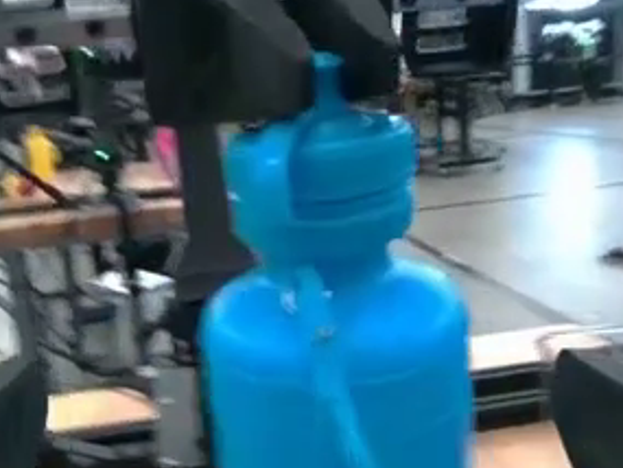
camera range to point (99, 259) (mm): 3674
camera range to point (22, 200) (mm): 1867
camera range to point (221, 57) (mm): 184
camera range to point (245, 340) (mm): 170
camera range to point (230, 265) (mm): 543
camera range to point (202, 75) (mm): 194
